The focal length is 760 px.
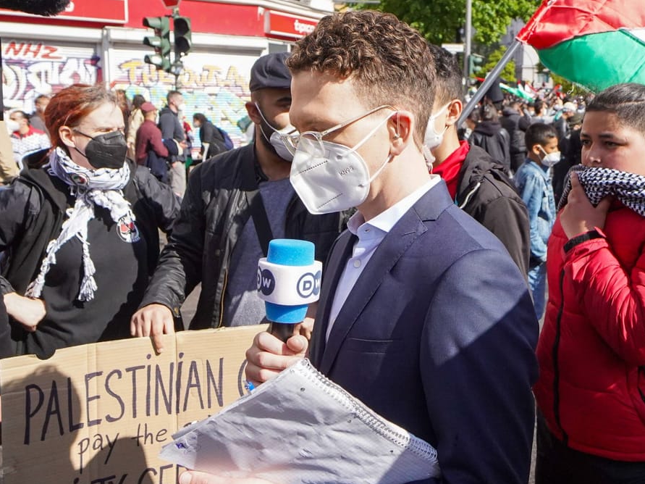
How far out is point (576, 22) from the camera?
8.92 feet

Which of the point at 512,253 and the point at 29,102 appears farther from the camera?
the point at 29,102

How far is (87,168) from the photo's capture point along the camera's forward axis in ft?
10.0

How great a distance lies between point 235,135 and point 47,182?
53.0ft

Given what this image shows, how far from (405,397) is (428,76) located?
2.38ft

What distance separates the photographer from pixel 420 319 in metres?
1.43

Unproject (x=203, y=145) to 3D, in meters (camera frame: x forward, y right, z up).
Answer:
(14.53, -2.18, 1.80)

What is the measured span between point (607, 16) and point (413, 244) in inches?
64.4

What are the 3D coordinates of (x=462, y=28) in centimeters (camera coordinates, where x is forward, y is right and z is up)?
(2670, 500, 754)

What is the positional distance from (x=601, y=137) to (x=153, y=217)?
6.19 feet

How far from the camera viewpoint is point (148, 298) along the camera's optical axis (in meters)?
2.73

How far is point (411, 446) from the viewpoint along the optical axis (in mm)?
1374

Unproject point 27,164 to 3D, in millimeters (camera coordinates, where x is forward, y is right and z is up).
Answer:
(3344, -1232, 324)

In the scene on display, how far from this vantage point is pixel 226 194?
2856 mm

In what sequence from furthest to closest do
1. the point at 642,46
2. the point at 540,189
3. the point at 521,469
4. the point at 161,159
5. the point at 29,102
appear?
the point at 29,102
the point at 161,159
the point at 540,189
the point at 642,46
the point at 521,469

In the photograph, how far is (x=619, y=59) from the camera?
2.58 metres

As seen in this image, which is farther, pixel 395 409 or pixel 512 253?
pixel 512 253

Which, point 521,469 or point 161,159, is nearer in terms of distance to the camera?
point 521,469

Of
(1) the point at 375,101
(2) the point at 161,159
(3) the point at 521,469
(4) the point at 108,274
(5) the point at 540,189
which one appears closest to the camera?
(3) the point at 521,469

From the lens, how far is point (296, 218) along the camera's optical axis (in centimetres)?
269

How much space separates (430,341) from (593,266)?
2.86 ft

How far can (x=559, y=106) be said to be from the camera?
27.3m

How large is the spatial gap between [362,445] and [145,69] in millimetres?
17550
